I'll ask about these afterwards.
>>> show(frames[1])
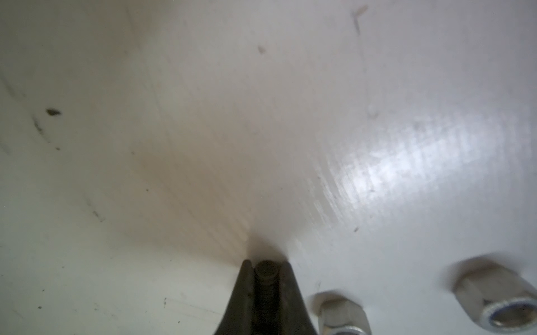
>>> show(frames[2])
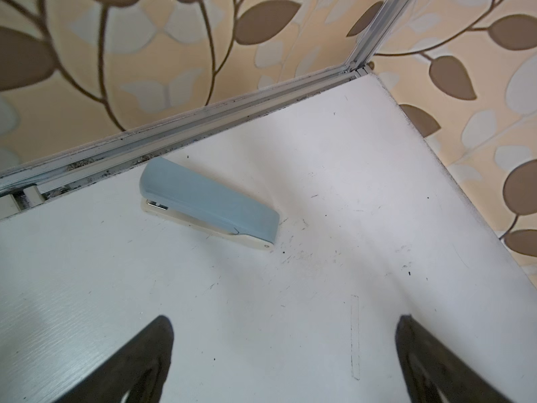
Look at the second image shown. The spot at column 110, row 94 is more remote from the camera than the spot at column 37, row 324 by 6.6 centimeters.
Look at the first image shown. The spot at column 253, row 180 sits 8.2 centimeters from the camera.
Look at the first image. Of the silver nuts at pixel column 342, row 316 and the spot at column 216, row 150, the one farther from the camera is the silver nuts at pixel column 342, row 316.
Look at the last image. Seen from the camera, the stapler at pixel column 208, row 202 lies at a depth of 22.8 centimeters.
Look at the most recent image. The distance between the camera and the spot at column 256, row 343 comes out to 24.9 centimeters.
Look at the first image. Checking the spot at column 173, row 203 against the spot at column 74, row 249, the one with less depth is the spot at column 173, row 203.
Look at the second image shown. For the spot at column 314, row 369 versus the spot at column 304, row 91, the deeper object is the spot at column 304, row 91.
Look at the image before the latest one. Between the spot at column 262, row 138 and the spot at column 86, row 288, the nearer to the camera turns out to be the spot at column 262, row 138.
